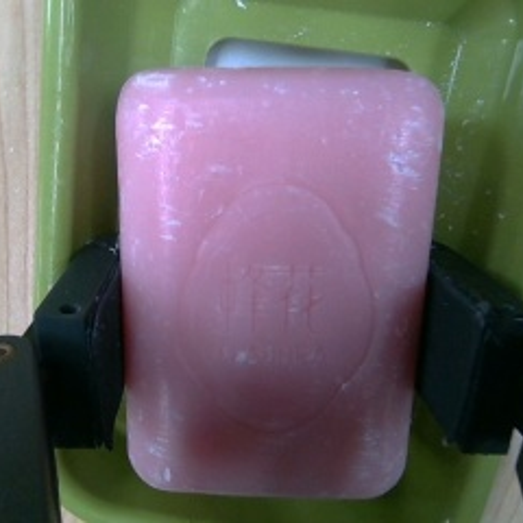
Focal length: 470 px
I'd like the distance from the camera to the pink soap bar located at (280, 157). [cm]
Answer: 6.9 cm.
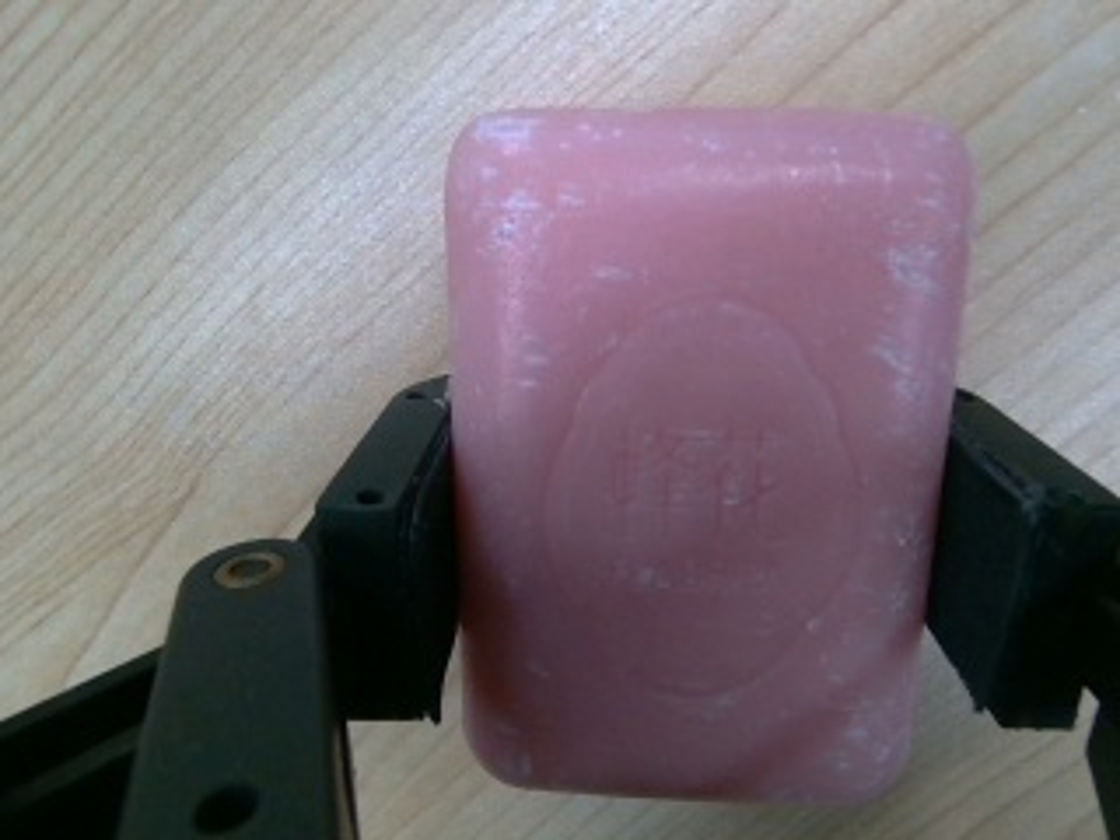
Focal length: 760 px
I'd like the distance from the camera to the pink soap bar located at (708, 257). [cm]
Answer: 6.9 cm.
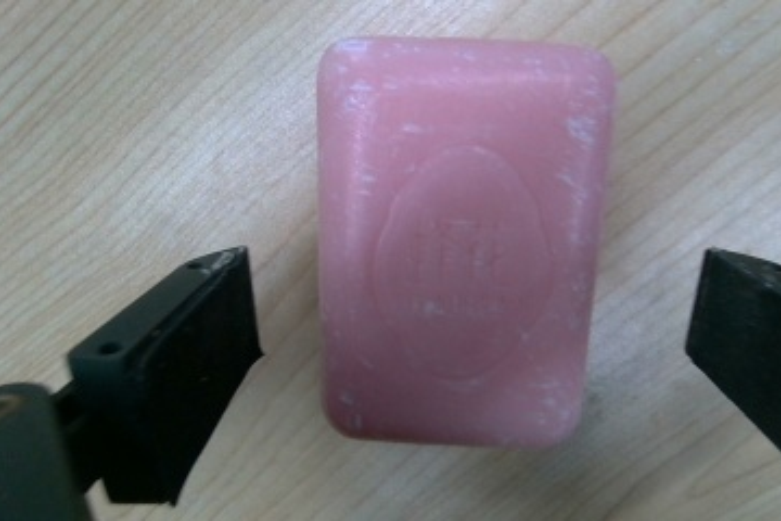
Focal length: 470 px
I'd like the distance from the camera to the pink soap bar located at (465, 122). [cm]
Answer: 7.8 cm.
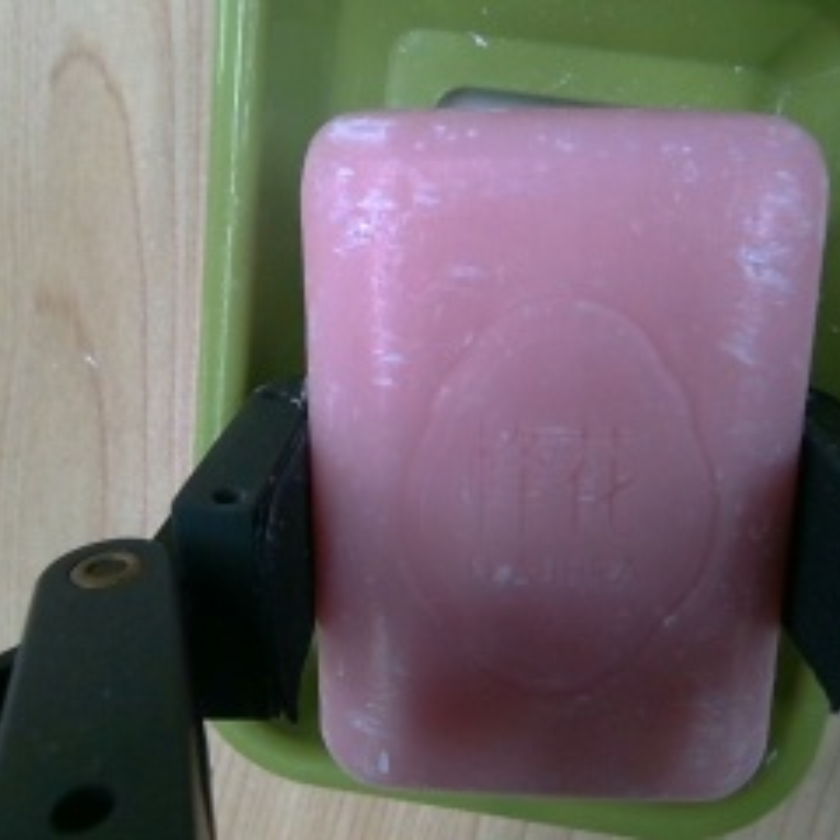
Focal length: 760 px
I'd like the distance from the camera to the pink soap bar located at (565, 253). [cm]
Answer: 7.0 cm.
